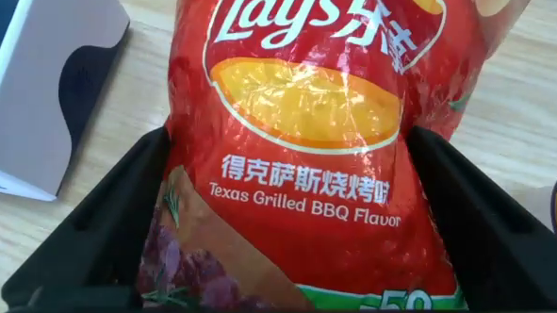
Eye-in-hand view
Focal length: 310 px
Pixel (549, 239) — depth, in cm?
about 7 centimetres
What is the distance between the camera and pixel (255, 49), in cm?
about 9 centimetres
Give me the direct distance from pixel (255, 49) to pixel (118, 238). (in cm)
about 6 centimetres
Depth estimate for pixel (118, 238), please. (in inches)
about 3 inches
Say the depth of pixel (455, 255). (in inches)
about 4 inches
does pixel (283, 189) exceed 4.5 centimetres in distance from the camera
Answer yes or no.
yes
